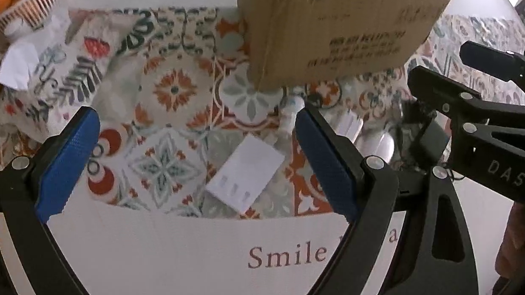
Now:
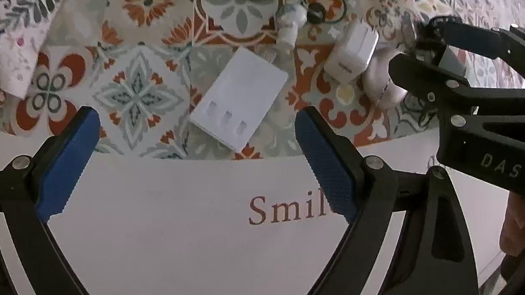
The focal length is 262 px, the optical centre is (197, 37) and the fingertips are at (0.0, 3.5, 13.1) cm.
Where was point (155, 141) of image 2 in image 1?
[177, 202]
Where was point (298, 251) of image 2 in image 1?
[287, 290]
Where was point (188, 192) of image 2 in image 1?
[201, 242]
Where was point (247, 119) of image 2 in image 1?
[250, 190]
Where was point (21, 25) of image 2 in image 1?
[67, 103]
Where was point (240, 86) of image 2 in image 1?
[247, 163]
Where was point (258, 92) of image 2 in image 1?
[260, 168]
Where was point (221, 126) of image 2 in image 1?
[230, 195]
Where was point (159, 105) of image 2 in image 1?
[182, 176]
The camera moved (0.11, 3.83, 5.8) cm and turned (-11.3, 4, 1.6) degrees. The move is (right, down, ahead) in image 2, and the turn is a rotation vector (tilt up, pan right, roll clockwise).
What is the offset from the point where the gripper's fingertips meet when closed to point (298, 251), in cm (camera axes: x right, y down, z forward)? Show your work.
Same point in image 1: (287, 290)
Lens distortion: too large to triangulate
Depth ≈ 14.6 cm
Right of the camera ≈ 8.2 cm
Down from the camera ≈ 17.3 cm
Offset = (right, down, depth) - fingertips = (8.2, 17.3, 14.6) - (0.0, 3.5, 13.1) = (8.2, 13.8, 1.5) cm
Would the fingertips close on that exact spot? no
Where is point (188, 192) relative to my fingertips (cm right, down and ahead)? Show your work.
Same point in image 1: (201, 242)
Lens distortion: too large to triangulate
Depth ≈ 17.8 cm
Right of the camera ≈ -0.7 cm
Down from the camera ≈ 12.1 cm
Offset = (right, down, depth) - fingertips = (-0.7, 12.1, 17.8) - (0.0, 3.5, 13.1) = (-0.7, 8.6, 4.7) cm
Would the fingertips close on that exact spot? no
